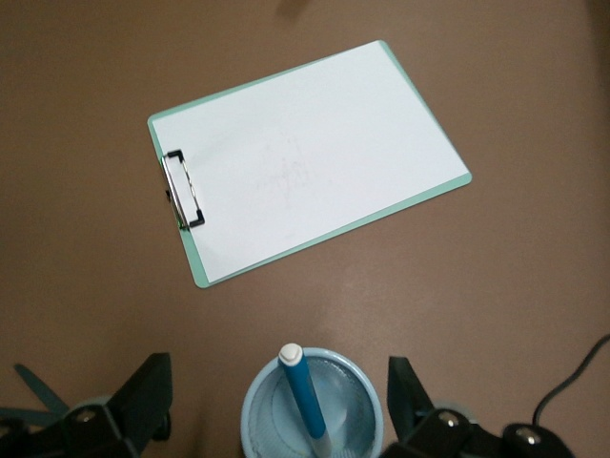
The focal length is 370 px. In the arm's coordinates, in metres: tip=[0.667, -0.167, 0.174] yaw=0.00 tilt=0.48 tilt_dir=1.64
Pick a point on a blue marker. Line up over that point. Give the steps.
Blue marker: pixel (293, 362)
Spot straight below the gripper: (292, 366)
Gap right in the picture ≈ 0.000 m
Gap up in the picture ≈ 0.002 m
Picture right, in the arm's axes = (cos(yaw), sin(yaw)) = (cos(0.00), sin(0.00)) = (1.000, 0.000)
Picture up, in the arm's axes = (-sin(yaw), cos(yaw)) = (0.000, 1.000)
Move = gap right × picture right + gap up × picture up = 0.000 × (1.000, 0.000) + 0.002 × (0.000, 1.000) = (0.000, 0.002) m
Target = tip + move = (0.667, -0.167) + (0.000, 0.002) = (0.667, -0.165) m
Length of the move = √(0.000² + 0.002²) = 0.002 m
Already lined up (within 0.02 m)? 0.002 < 0.02, so yes
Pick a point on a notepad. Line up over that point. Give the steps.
Notepad: pixel (301, 155)
Spot straight below the gripper: (292, 366)
Gap right in the picture ≈ 0.003 m
Gap up in the picture ≈ 0.221 m
Picture right, in the arm's axes = (cos(yaw), sin(yaw)) = (cos(0.00), sin(0.00)) = (1.000, 0.000)
Picture up, in the arm's axes = (-sin(yaw), cos(yaw)) = (0.000, 1.000)
Move = gap right × picture right + gap up × picture up = 0.003 × (1.000, 0.000) + 0.221 × (0.000, 1.000) = (0.003, 0.221) m
Target = tip + move = (0.667, -0.167) + (0.003, 0.221) = (0.670, 0.054) m
Length of the move = √(0.003² + 0.221²) = 0.221 m
Already lined up (within 0.02 m)? 0.221 ≥ 0.02, so no
